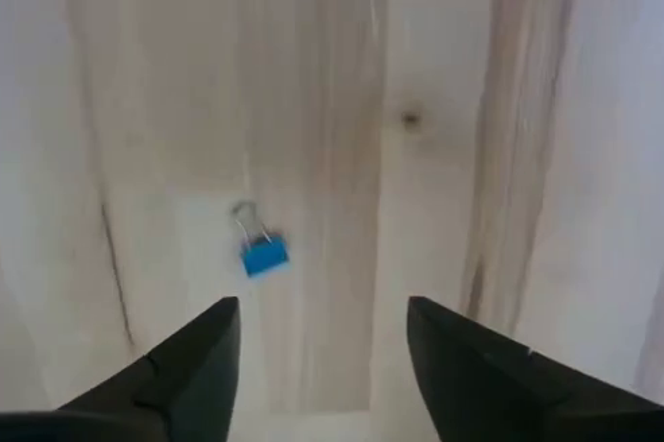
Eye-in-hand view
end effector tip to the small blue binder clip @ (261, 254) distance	5.3 cm
